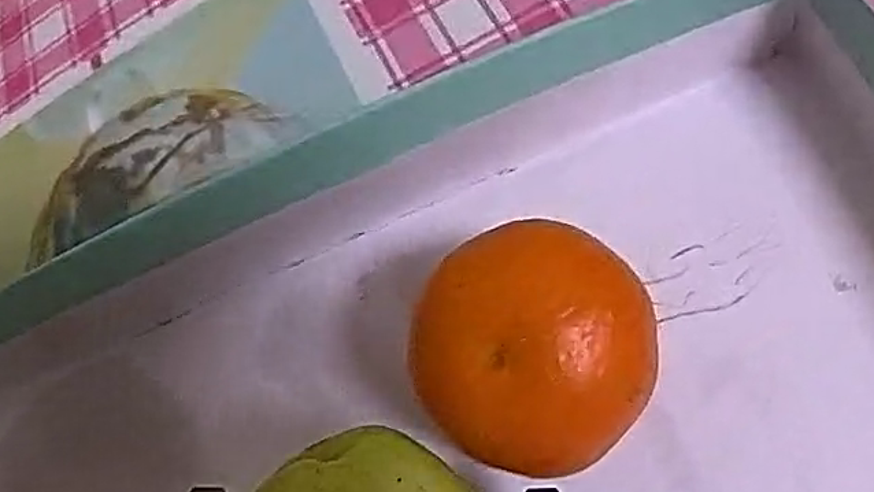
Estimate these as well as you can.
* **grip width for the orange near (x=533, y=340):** 38 mm.
